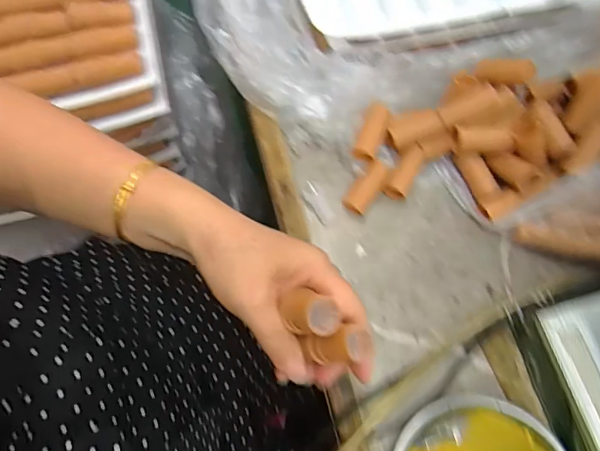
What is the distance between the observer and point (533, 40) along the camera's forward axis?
387 millimetres

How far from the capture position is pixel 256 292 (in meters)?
0.256

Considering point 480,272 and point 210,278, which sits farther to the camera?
point 480,272

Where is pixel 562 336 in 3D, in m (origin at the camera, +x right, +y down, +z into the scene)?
(0.182, 0.077, 0.314)

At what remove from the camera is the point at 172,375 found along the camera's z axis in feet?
1.194

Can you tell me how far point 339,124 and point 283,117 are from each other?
4.8 centimetres

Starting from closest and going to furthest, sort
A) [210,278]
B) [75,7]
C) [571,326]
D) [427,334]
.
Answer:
1. [210,278]
2. [571,326]
3. [427,334]
4. [75,7]

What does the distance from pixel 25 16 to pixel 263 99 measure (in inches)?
9.46

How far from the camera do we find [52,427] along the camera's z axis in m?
0.253

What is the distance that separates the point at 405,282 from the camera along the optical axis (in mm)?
379

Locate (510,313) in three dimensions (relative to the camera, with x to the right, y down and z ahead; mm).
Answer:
(163, 68, 351)

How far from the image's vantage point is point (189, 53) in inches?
27.02

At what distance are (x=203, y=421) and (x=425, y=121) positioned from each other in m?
0.316

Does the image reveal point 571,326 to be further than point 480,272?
No

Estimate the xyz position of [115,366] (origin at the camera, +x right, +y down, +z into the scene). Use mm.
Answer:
(-124, 95, 304)

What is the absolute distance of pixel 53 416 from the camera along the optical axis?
0.838 feet

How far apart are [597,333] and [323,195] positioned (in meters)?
0.223

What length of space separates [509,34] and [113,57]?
34.9 cm

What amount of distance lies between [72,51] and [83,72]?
2.0 centimetres

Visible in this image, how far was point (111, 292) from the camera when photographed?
1.285ft

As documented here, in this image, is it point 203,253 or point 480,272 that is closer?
point 203,253

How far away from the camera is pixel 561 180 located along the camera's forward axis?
35.8cm

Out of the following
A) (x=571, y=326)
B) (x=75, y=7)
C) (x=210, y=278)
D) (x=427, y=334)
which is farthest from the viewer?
(x=75, y=7)
